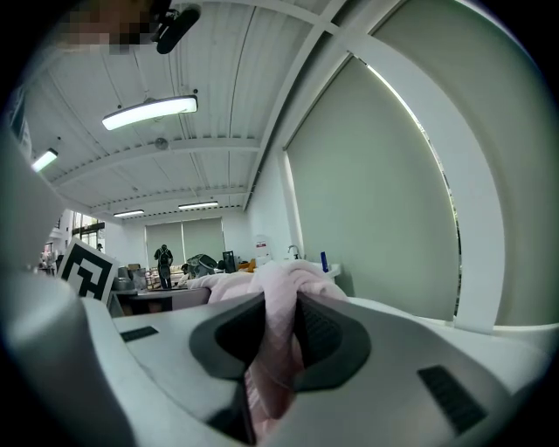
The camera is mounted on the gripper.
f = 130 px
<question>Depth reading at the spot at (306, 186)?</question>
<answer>roughly 1.57 m</answer>
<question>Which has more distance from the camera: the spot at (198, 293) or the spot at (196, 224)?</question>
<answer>the spot at (196, 224)</answer>
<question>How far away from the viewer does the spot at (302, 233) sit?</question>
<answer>roughly 1.78 m</answer>
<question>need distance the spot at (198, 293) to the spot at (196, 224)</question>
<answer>roughly 5.28 m</answer>
